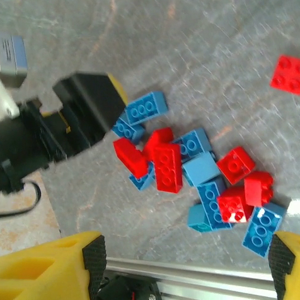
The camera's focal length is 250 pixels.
Taken left-right from the claw, the legos at pixel (196, 176) is located 0.012 m to the right.
The estimated depth of the legos at pixel (196, 176) from the camera is 0.310 m.
